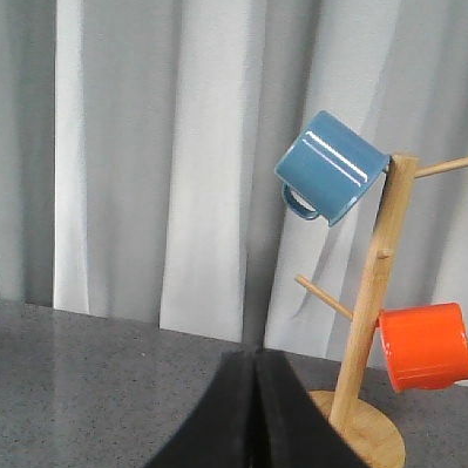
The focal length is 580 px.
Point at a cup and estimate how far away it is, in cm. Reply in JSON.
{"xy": [330, 167], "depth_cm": 44.2}
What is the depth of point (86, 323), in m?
0.71
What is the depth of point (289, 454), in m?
0.08
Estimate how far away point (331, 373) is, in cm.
68.0
